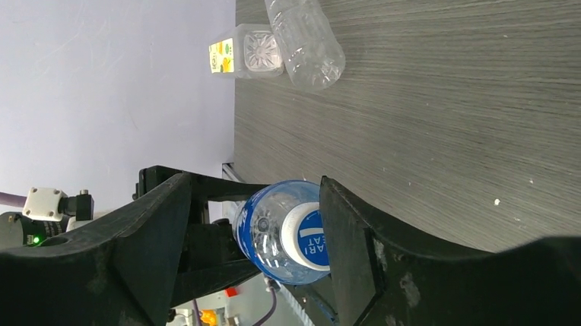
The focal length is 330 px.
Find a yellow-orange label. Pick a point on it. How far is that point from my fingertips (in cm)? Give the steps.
Where the fingertips would meet: at (253, 181), depth ~ 14.9 cm
Yellow-orange label: at (221, 50), depth ~ 54.8 cm
Ahead = object depth - fingertip depth = 54.8 - 14.9 = 39.9 cm
Right of the fingertips ~ -6.2 cm
Down from the fingertips ~ -17.4 cm
Total distance = sqrt(ahead**2 + right**2 + down**2) = sqrt(39.9**2 + (-6.2)**2 + (-17.4)**2) = 44.0 cm
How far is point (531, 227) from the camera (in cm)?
22.4
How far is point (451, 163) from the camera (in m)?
0.28
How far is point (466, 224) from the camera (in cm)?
26.6
